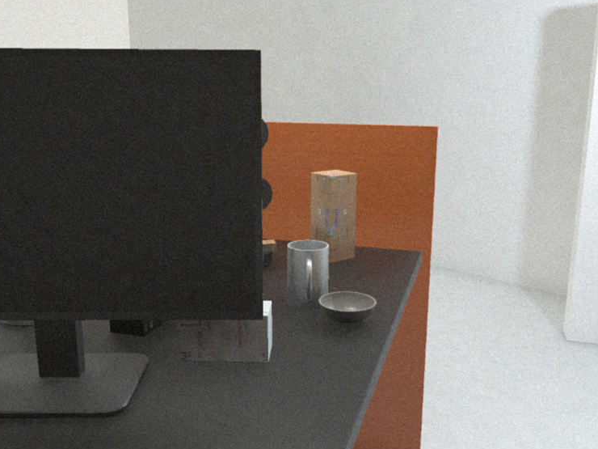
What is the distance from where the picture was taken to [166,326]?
105.9cm

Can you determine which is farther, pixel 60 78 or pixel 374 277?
pixel 374 277

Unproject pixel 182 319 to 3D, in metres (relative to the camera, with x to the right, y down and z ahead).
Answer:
(-0.155, 0.126, 0.829)

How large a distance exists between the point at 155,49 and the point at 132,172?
0.153 metres

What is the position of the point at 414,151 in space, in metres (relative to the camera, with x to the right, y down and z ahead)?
(0.306, -0.192, 1.641)

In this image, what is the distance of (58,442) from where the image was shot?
2.358ft

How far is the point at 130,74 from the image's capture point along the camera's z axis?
0.756m

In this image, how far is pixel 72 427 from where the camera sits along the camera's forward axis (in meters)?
0.750

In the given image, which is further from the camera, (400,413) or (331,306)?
(400,413)

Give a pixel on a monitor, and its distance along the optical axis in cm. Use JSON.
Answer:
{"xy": [111, 209], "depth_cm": 79.3}

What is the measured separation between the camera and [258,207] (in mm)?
796

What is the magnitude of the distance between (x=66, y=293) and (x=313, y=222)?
0.729 meters

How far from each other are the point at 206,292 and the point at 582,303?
91.34 inches

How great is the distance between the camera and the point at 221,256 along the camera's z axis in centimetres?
80.9

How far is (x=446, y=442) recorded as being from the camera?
1.973 metres

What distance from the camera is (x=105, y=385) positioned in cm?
83.3

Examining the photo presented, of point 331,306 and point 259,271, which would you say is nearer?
point 259,271

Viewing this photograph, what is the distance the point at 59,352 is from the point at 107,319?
8.8 cm

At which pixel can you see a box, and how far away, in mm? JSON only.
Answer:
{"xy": [334, 212], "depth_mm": 1406}

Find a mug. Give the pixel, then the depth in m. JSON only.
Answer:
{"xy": [307, 273], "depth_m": 1.094}
